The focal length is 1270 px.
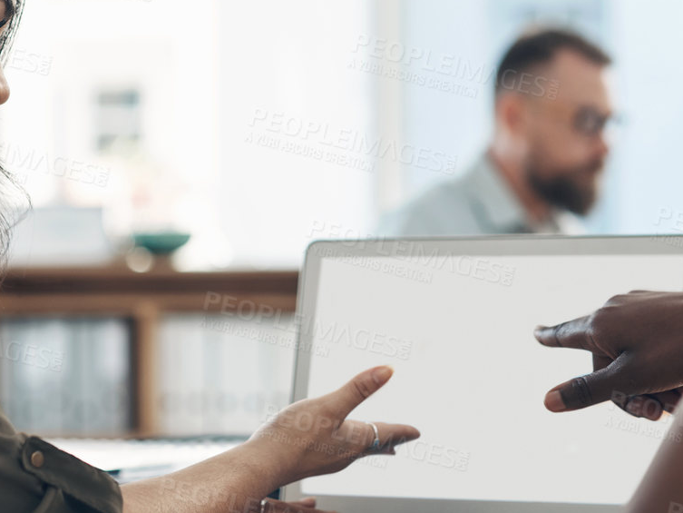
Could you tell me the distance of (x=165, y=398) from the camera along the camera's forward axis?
12.6 ft

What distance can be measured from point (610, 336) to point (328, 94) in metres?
3.08

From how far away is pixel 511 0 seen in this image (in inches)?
155

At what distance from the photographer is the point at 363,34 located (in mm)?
4009

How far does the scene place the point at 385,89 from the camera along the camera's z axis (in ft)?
13.2

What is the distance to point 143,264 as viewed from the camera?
150 inches

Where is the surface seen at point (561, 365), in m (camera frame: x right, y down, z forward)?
(0.22, 0.11, 1.26)

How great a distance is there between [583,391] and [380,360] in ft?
1.04

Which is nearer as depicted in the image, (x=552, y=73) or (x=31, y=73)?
(x=552, y=73)

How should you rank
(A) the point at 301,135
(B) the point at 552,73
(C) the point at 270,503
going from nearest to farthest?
(C) the point at 270,503 → (B) the point at 552,73 → (A) the point at 301,135

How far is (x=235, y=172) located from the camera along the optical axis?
4.07 meters

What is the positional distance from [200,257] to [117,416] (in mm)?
570

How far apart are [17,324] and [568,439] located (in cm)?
291

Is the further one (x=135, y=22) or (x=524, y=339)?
(x=135, y=22)

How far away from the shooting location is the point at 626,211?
382 centimetres

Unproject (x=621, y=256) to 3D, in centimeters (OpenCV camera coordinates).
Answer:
(28, 0, 129)

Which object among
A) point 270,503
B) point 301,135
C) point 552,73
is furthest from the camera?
point 301,135

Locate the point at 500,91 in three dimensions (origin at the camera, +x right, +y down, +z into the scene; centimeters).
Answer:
(42, -44, 337)

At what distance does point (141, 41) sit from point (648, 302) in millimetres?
3249

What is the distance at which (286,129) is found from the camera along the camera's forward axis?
13.3 feet

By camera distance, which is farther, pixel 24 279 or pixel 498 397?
pixel 24 279

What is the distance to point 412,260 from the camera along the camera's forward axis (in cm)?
134

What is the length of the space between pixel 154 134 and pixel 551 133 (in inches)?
54.1
